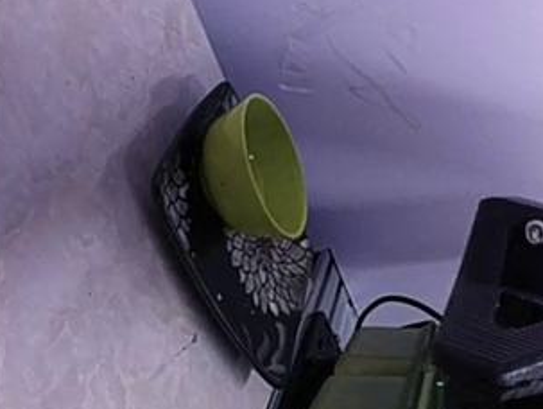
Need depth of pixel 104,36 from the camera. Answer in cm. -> 42.1
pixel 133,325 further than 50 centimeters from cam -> no
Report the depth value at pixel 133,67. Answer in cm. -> 44.8
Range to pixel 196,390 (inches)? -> 15.8
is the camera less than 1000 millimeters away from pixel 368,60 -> yes
